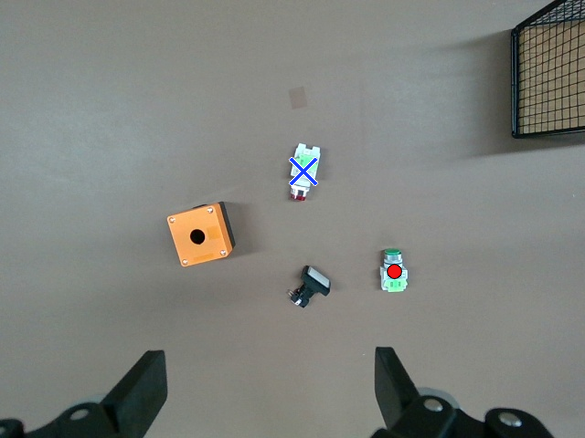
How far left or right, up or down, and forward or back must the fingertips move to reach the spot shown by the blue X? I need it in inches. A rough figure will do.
right by 1 inch; up by 4 inches; forward by 15 inches
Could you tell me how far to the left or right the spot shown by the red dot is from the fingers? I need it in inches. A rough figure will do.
right by 6 inches
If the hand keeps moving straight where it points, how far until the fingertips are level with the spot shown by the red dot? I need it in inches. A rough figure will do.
15 inches
